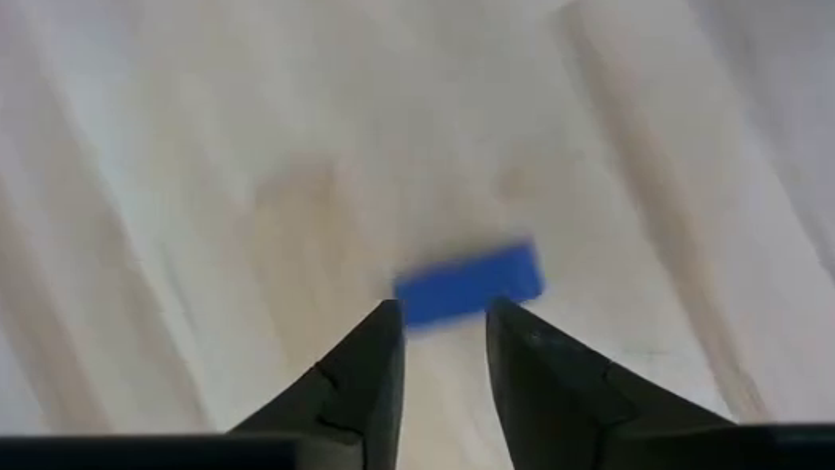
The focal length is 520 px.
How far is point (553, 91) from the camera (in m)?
0.170
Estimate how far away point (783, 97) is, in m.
0.157
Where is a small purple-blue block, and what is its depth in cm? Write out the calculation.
Pixel: (467, 281)
Endpoints: (460, 258), (476, 315)
Size in pixels = sqrt((476 - 460)^2 + (315 - 258)^2) = 59 px
True size ≈ 2.0 cm
Depth = focal length * true size / size in pixels = 520 * 2.0 / 59 = 17.6 cm
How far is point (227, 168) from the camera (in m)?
0.193
